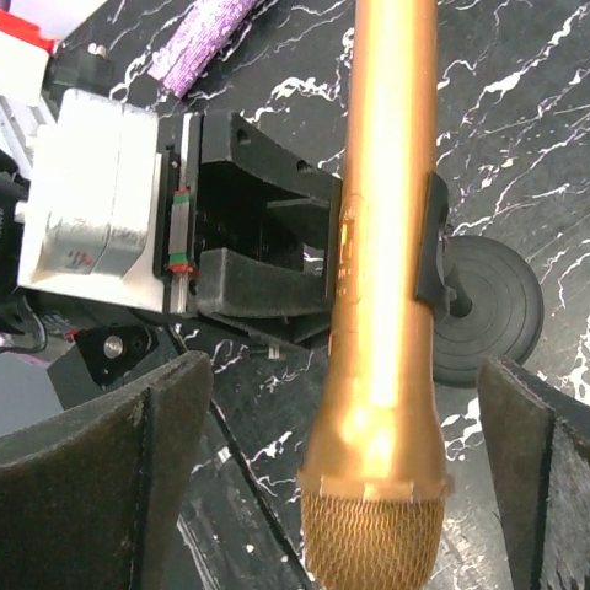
If the purple glitter microphone at (204, 37) drifted to the left in the image, would it gain clearance from the gold microphone at (374, 478)?
yes

From the camera's view, would pushing the purple glitter microphone at (204, 37) on its left side make it slide toward the gold microphone at (374, 478)?
yes

If the gripper always grabs whichever remaining object is closest to the camera, would it grab the purple glitter microphone at (204, 37) later than the gold microphone at (374, 478)?
yes

